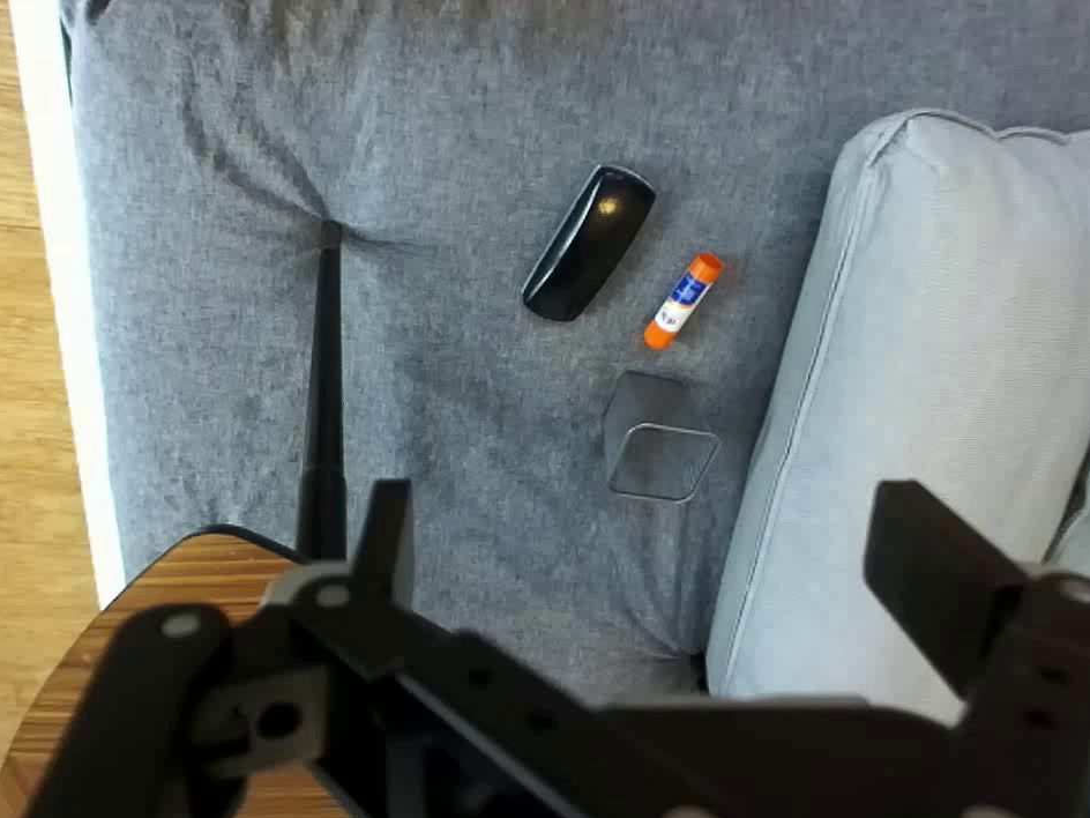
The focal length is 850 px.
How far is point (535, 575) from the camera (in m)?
0.99
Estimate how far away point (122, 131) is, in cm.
71.8
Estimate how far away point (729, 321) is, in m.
0.84
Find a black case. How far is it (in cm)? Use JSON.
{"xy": [591, 243], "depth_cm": 76.4}
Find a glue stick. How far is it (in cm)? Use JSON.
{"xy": [682, 299], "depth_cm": 80.1}
